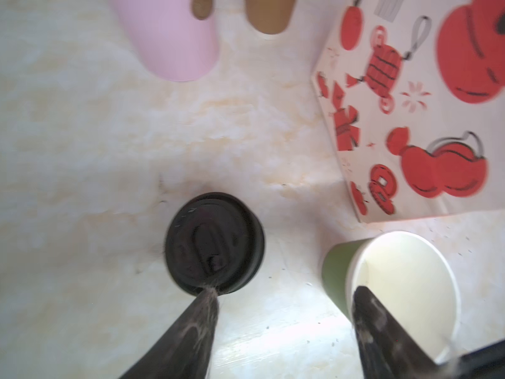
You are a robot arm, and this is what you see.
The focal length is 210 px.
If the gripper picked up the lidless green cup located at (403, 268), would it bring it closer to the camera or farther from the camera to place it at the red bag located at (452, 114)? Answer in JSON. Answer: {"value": "closer"}
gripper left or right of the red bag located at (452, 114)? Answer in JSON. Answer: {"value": "left"}
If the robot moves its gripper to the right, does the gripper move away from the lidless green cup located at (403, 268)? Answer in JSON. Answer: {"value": false}
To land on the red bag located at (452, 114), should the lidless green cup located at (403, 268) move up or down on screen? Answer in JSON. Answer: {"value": "up"}
